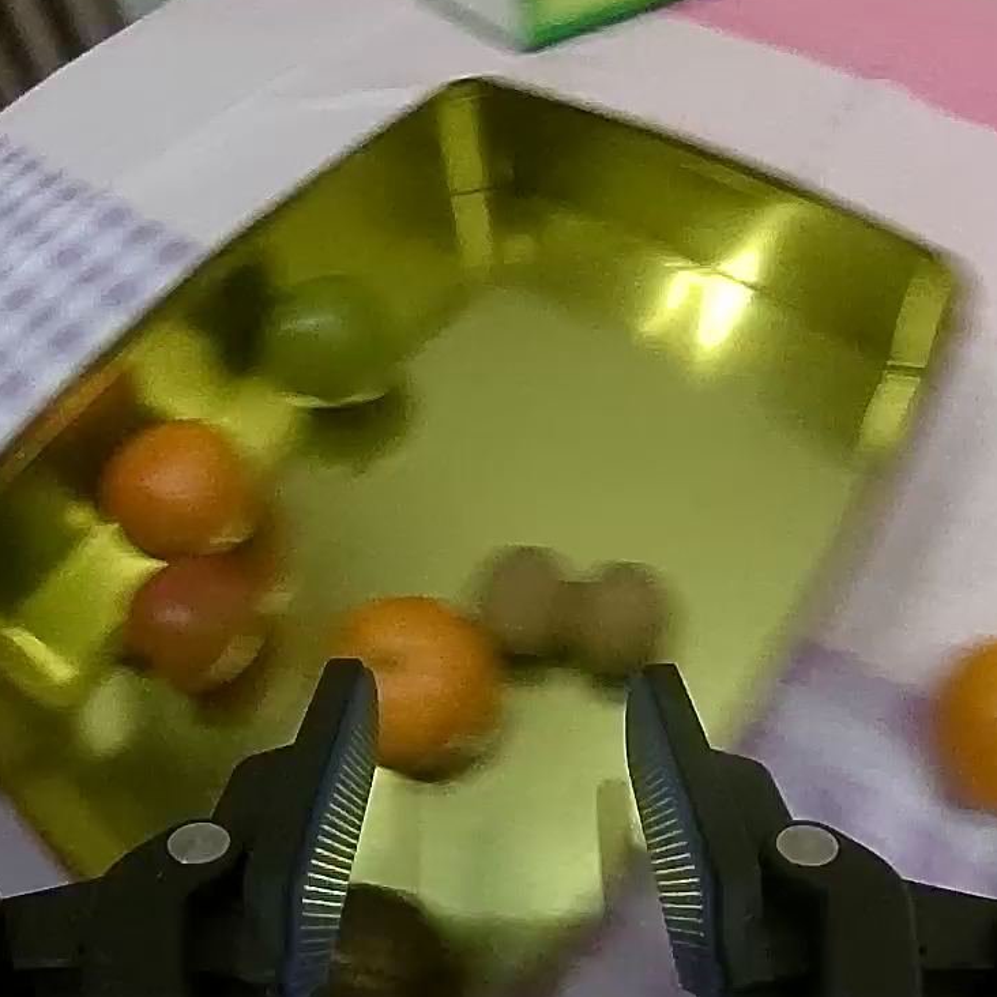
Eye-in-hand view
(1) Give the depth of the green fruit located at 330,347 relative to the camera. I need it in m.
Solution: about 0.223 m
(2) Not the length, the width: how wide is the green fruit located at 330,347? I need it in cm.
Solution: about 3.8 cm
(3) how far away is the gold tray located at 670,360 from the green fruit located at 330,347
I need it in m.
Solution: about 0.098 m
